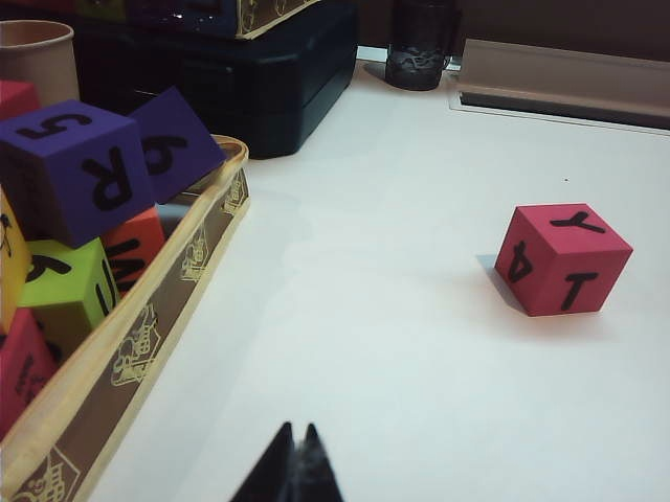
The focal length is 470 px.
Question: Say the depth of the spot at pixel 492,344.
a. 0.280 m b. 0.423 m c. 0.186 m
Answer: a.

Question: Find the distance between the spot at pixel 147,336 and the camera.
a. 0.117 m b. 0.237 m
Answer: b.

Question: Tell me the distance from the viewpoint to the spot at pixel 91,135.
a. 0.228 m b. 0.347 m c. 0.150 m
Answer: a.

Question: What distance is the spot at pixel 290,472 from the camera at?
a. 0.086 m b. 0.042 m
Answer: a.

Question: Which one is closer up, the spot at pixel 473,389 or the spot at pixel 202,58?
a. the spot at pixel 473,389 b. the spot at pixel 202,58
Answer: a.

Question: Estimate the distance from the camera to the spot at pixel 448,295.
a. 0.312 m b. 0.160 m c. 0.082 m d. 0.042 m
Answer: a.

